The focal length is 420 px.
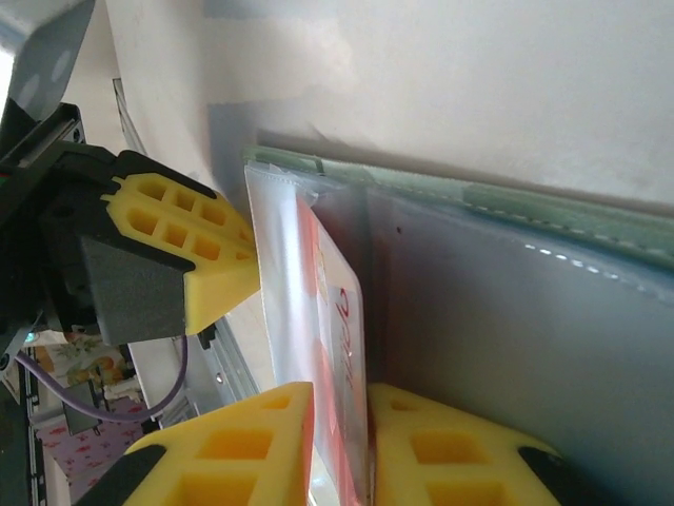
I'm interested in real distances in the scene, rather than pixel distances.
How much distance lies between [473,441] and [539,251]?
0.033m

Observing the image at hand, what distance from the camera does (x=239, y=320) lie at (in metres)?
0.253

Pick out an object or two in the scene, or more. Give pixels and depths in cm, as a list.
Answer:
- red card (335, 317): 8.7 cm

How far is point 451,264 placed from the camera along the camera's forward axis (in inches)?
3.12

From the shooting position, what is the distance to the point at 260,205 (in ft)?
0.433

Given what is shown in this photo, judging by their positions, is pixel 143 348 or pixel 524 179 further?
pixel 143 348

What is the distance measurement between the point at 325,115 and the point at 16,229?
0.328 feet

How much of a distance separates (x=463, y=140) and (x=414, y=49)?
2.0 cm

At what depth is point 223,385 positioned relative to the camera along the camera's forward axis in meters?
0.341

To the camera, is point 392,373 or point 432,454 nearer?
point 432,454

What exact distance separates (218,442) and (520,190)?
0.212 feet

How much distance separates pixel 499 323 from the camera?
72 mm

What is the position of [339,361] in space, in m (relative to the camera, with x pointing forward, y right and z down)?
(0.088, 0.001, 0.023)

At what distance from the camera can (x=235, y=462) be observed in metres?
0.060

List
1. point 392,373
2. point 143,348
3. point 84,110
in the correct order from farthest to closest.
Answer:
point 143,348 → point 84,110 → point 392,373

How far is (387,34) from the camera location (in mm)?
79

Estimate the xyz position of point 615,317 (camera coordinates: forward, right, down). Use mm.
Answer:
(55, 38, 9)

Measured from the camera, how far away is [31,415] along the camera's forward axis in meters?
3.318
